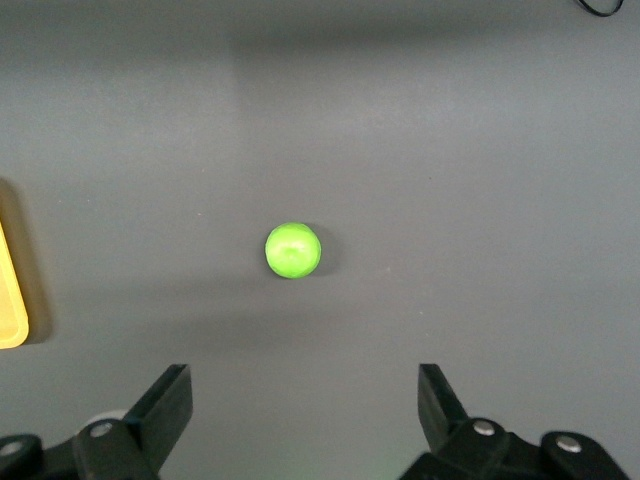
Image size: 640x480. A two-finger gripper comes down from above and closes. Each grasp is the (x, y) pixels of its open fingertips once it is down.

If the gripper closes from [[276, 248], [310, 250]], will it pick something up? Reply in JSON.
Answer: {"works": false, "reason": "too_narrow"}

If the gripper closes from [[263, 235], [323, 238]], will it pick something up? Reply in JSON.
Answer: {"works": true}

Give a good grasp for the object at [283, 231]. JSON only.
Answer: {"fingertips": [[262, 238], [324, 261]]}

